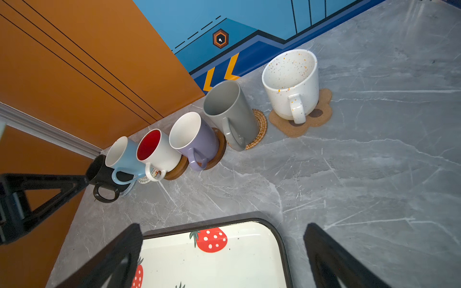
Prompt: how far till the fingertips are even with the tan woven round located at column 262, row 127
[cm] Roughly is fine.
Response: 28 centimetres

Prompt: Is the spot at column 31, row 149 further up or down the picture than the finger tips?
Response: Up

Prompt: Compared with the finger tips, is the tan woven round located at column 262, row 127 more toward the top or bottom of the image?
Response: Top

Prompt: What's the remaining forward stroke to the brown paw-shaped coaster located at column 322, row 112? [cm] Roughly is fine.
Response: 24 centimetres

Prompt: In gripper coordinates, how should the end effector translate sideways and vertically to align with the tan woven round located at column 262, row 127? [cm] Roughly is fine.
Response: Right by 9 centimetres, then down by 5 centimetres

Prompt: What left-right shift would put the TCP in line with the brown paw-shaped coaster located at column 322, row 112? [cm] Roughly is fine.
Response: Right by 19 centimetres

